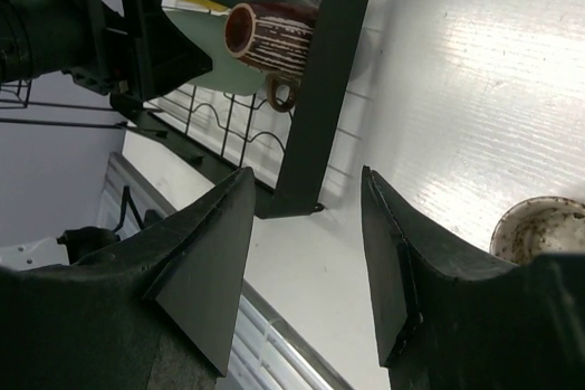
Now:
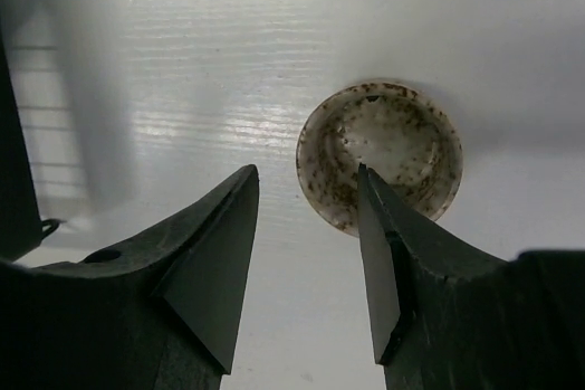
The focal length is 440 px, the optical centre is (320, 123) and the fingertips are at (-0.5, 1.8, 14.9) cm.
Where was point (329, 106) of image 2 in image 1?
[533, 204]
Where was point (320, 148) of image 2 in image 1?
[519, 235]
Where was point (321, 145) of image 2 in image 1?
[520, 233]
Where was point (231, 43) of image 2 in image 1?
[483, 135]
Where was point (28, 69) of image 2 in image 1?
[349, 106]
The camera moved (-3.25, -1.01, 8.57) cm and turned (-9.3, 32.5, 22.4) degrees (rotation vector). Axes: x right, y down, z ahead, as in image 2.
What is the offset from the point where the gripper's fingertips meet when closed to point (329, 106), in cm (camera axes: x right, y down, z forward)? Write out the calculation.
In image 1: (533, 204)
Lens distortion: small
With the camera's turn undone = (533, 204) rotated by (9.3, -32.5, -22.4) degrees = (273, 96)
Disparity in x = 273 − 329 = -56 px
Pixels from centre = 273 − 320 = -47 px
Depth = (focal length × move right − pixels from centre × move ahead) ÷ disparity = (440 × (-3.25) − (-47) × 8.57) ÷ (-56) = (-1430 − (-402.79)) ÷ (-56) = -1027.21 ÷ (-56) = 18.3 cm
Right of the camera = (x − centre x) × depth ÷ focal length = (329 − 320) × 18.3 ÷ 440 = 0.4 cm
Down from the camera = (y − centre y) × depth ÷ focal length = (106 − 123) × 18.3 ÷ 440 = -0.7 cm
From the fingertips = (right, down, depth) − fingertips = (0.4, -0.7, 18.3) − (-0.5, 1.8, 14.9) = (0.9, -2.5, 3.4) cm
Would closing now pinch that exact spot? no
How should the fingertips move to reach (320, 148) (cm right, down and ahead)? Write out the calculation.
In image 1: (519, 235)
Lens distortion: small
With the camera's turn undone = (519, 235) rotated by (9.3, -32.5, -22.4) degrees = (272, 126)
Disparity in x = 272 − 320 = -48 px
Pixels from centre = 272 − 320 = -48 px
Depth = (focal length × move right − pixels from centre × move ahead) ÷ disparity = (440 × (-3.25) − (-48) × 8.57) ÷ (-48) = (-1430 − (-411.36)) ÷ (-48) = -1018.64 ÷ (-48) = 21.2 cm
Right of the camera = (x − centre x) × depth ÷ focal length = (320 − 320) × 21.2 ÷ 440 = 0.0 cm
Down from the camera = (y − centre y) × depth ÷ focal length = (148 − 123) × 21.2 ÷ 440 = 1.2 cm
From the fingertips = (right, down, depth) − fingertips = (0.0, 1.2, 21.2) − (-0.5, 1.8, 14.9) = (0.5, -0.6, 6.3) cm
Would closing now pinch that exact spot? no
